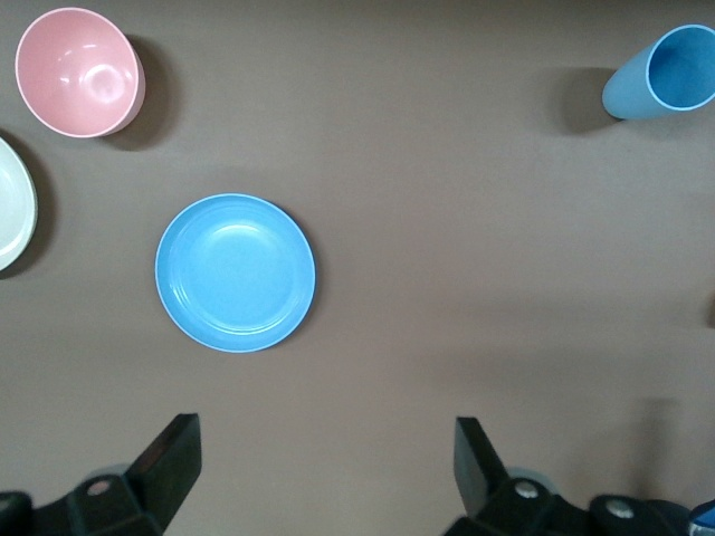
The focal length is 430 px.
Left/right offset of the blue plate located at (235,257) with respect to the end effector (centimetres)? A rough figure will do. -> 14cm to the left.
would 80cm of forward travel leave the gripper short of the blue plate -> No.
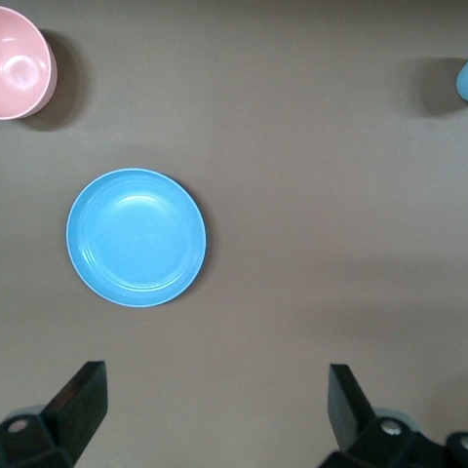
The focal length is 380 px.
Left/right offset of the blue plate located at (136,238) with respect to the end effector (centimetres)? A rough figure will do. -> 14cm to the left.
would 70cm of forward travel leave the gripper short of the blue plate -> No.
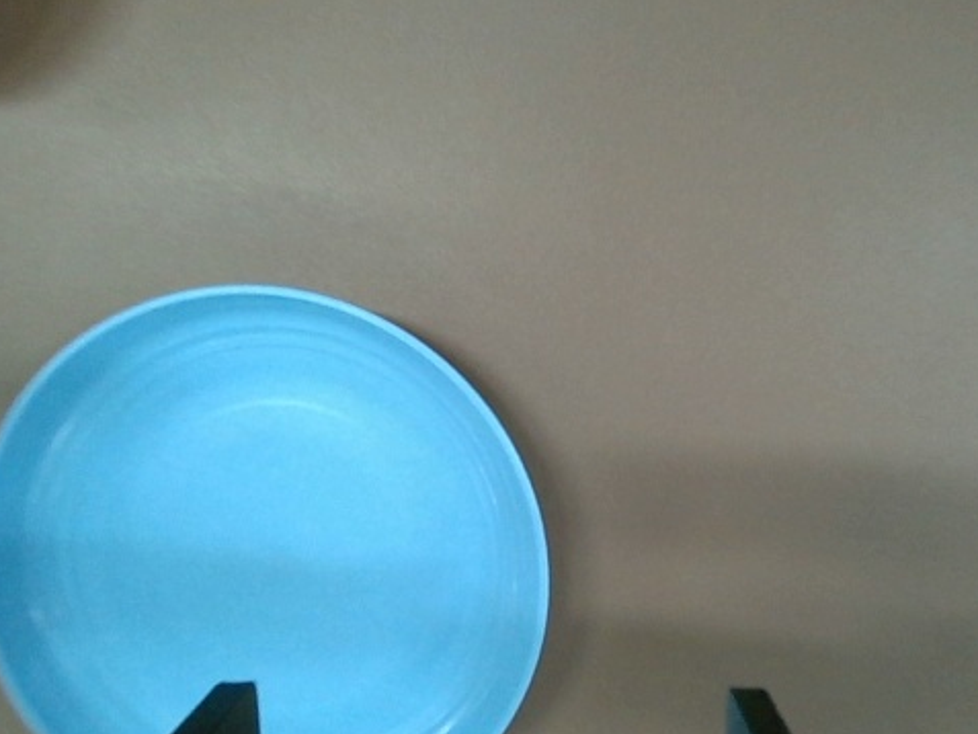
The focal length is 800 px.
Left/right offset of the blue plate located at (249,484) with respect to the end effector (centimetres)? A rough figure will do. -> 10cm to the left.
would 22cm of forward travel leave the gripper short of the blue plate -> No.
